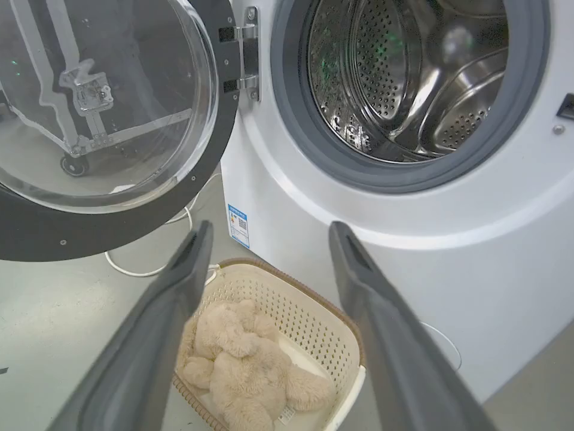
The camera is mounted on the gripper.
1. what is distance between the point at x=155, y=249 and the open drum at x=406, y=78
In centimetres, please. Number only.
75.6
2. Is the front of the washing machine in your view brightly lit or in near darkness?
It is brightly lit.
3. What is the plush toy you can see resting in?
The plush toy is resting in a basket on the floor.
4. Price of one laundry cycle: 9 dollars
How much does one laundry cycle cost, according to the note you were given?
One laundry cycle costs 9 dollars.
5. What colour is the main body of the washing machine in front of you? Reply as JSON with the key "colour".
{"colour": "white"}
